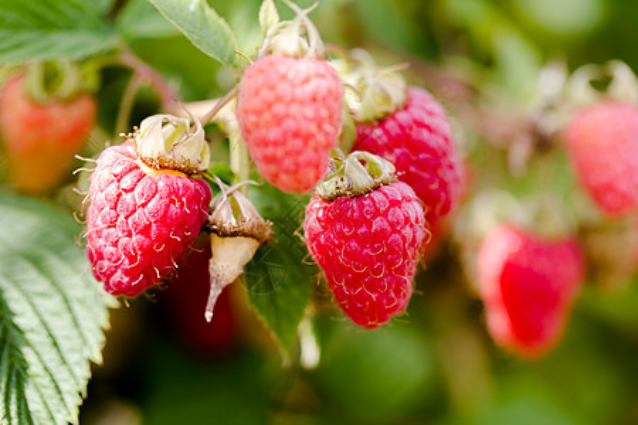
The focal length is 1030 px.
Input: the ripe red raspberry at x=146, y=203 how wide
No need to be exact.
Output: 2 centimeters
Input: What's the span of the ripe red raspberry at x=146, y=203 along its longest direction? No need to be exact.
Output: 3 centimeters
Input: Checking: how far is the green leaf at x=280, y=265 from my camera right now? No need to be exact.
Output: 17 centimeters
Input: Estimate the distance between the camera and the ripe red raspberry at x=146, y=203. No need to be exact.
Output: 15 centimeters
